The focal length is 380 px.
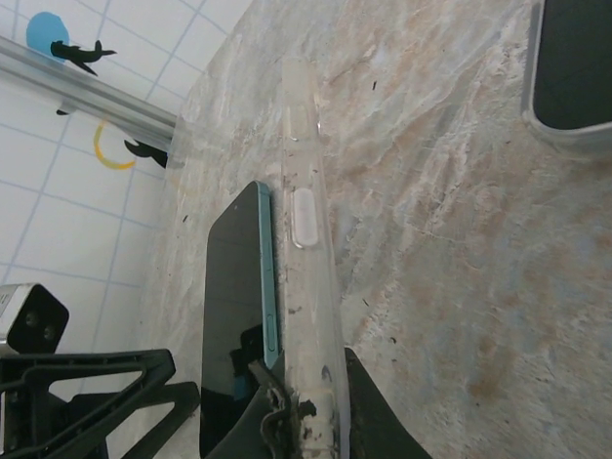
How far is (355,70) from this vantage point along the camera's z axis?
7.67 inches

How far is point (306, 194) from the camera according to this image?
0.093 meters

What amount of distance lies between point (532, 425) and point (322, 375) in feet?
0.190

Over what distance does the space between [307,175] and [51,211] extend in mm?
471

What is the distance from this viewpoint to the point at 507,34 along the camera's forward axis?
12.7 centimetres

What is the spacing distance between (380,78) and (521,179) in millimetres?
92

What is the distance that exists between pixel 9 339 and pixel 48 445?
3.29 inches

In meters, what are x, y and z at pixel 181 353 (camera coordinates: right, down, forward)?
(-0.090, 0.089, 0.275)

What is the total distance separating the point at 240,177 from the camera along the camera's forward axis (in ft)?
0.912

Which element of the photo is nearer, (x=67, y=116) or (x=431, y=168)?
(x=431, y=168)

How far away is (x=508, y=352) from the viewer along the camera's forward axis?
0.322 ft

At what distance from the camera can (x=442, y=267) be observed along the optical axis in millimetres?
121

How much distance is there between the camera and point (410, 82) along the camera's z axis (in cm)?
15.9

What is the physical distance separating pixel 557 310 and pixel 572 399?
0.020m

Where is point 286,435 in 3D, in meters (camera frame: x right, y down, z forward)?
(-0.003, 0.036, 0.067)

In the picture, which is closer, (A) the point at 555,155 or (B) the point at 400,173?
(A) the point at 555,155

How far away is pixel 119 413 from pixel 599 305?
0.623 ft

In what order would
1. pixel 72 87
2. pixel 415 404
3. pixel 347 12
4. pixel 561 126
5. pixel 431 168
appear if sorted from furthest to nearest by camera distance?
pixel 72 87, pixel 347 12, pixel 431 168, pixel 415 404, pixel 561 126

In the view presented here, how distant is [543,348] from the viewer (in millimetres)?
92

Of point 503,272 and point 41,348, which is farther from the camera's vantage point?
point 41,348

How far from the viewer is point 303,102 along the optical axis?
11.6cm

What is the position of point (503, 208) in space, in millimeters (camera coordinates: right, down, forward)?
(57, -6, 110)

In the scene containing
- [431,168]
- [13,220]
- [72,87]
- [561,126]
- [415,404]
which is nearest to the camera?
[561,126]
